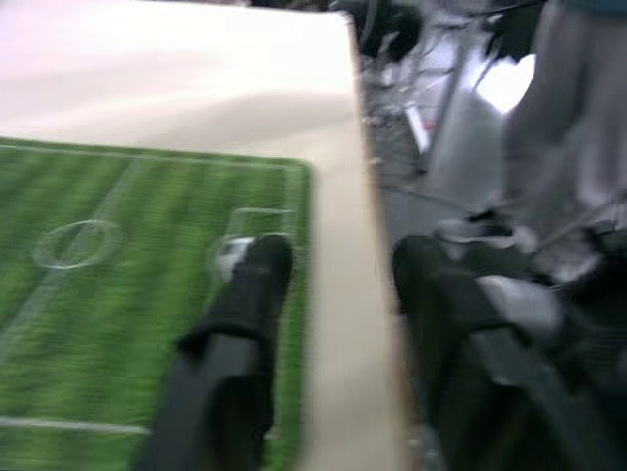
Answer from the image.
Relative to the camera, the point at column 68, row 213 sits at a depth of 223 mm.
Going straight from the point at column 357, row 176 to the point at column 104, row 281 covers 164 mm.
The point at column 361, row 183 is at a depth of 255 mm.
Taking depth into account, the point at column 555, row 416 and the point at column 68, row 213 are 247 mm apart.
